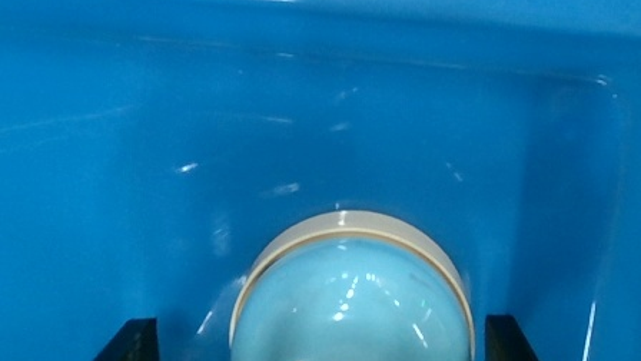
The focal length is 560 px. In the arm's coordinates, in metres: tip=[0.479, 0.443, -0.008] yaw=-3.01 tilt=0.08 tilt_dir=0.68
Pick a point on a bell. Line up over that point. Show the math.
Bell: at (349, 335)
Where the gripper would land: (321, 325)
Gap right in the image ≈ 0.011 m
Gap up in the image ≈ 0.020 m
Image right, in the arm's axes = (cos(yaw), sin(yaw)) = (cos(-3.01), sin(-3.01)) = (-0.991, -0.131)
Image up, in the arm's axes = (-sin(yaw), cos(yaw)) = (0.131, -0.991)
Move = gap right × image right + gap up × image up = 0.011 × (-0.991, -0.131) + 0.020 × (0.131, -0.991) = (-0.008, -0.021) m
New position = tip + move = (0.479, 0.443) + (-0.008, -0.021) = (0.471, 0.422) m
Length of the move = √((-0.008)² + (-0.021)²) = 0.022 m
Lined up before the move (within 0.02 m)? 0.022 ≥ 0.02, so no
